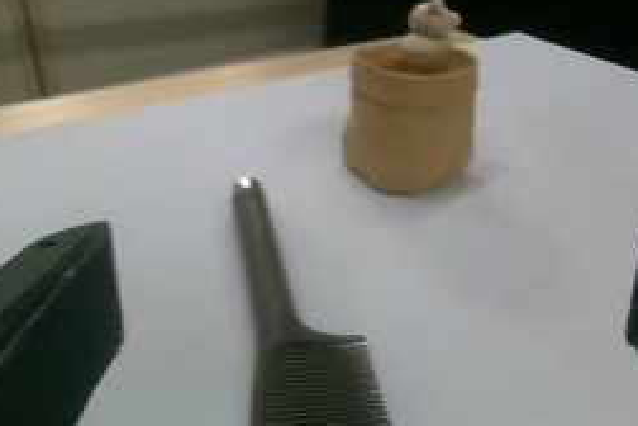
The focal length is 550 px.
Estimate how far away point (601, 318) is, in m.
0.262
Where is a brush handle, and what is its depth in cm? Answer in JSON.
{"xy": [282, 328], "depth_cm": 22.6}
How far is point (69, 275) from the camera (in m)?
0.078
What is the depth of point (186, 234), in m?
0.295
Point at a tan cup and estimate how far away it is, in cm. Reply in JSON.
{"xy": [408, 138], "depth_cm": 31.7}
